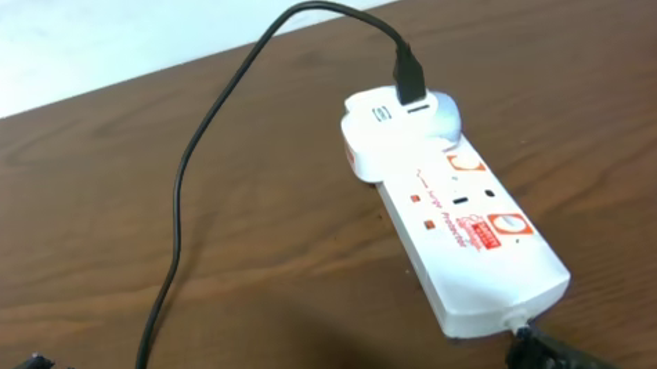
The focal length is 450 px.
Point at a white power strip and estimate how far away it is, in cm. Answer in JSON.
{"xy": [493, 272], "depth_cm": 21.7}
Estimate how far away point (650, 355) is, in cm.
20.0
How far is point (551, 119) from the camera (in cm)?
32.1
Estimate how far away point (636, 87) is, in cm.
32.1
